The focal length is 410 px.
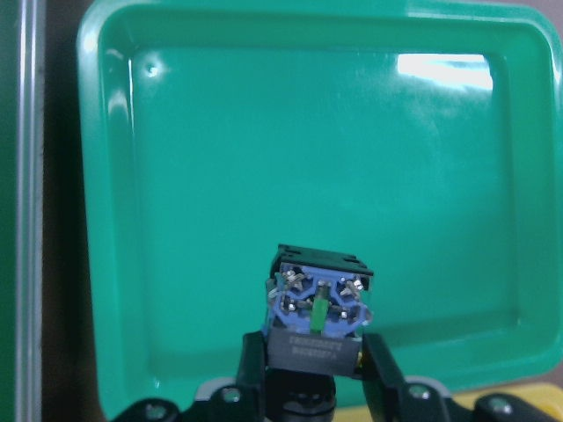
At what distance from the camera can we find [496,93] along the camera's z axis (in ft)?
1.033

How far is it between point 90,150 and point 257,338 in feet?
0.478

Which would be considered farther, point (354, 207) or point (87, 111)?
point (354, 207)

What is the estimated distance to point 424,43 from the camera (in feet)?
0.967

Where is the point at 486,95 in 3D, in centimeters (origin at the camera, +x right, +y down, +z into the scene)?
(15.4, -8.7, 31.3)

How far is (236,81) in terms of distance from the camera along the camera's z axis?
272mm

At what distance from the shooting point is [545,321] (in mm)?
312

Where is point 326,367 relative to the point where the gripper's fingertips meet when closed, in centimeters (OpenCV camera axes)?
(0.3, -0.5, -1.9)

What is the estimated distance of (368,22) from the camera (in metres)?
0.269

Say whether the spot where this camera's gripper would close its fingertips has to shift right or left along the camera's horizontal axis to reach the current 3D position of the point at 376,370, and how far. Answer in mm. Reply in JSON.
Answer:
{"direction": "right", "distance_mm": 18}

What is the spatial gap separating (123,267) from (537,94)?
313mm

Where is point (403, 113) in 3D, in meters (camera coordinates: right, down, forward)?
(0.085, -0.069, 0.298)

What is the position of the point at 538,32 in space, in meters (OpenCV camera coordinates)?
(0.180, -0.126, 0.288)

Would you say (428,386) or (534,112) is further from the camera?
(534,112)

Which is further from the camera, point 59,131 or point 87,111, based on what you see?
point 59,131

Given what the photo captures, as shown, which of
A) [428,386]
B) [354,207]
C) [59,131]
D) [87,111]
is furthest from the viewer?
[354,207]

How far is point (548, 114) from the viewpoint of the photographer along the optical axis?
295mm

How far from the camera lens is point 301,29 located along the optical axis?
0.875 ft

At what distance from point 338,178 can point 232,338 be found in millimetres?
132

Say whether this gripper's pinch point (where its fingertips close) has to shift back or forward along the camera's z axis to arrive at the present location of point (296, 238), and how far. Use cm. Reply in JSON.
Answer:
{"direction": "forward", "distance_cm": 12.3}

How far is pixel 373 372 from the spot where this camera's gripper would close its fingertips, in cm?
3.2

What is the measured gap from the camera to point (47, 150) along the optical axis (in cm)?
23.8

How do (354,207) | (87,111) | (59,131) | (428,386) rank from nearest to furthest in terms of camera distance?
(428,386) < (87,111) < (59,131) < (354,207)

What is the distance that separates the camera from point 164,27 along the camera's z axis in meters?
0.252

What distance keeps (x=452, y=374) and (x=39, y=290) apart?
0.263 metres

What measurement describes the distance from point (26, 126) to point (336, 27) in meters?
0.192

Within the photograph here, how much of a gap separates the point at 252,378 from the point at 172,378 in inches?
6.43
